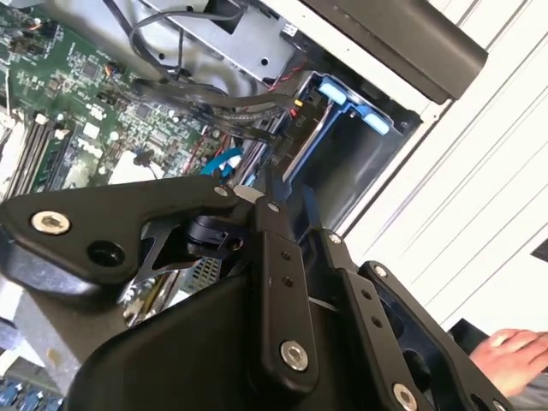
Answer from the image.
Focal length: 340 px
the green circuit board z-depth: 12.6 inches.
